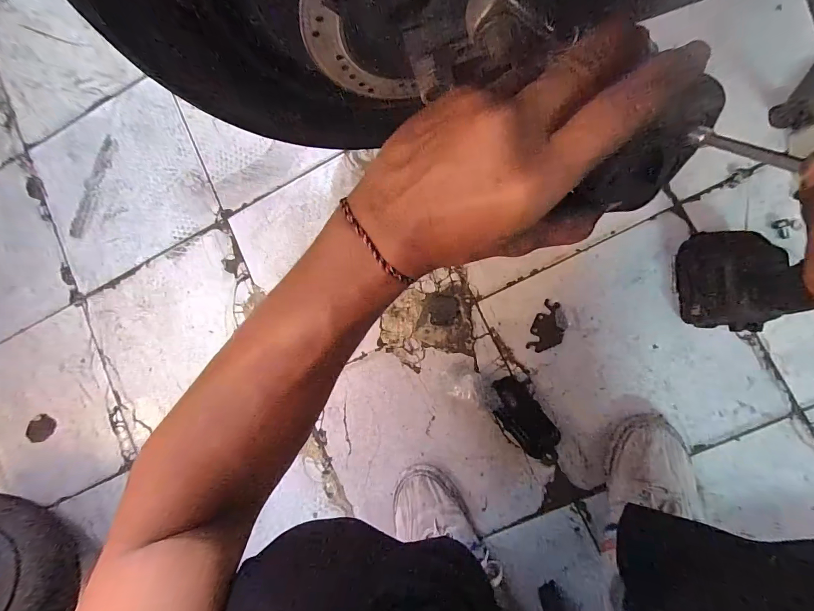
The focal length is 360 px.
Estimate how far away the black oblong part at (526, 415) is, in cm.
49.9
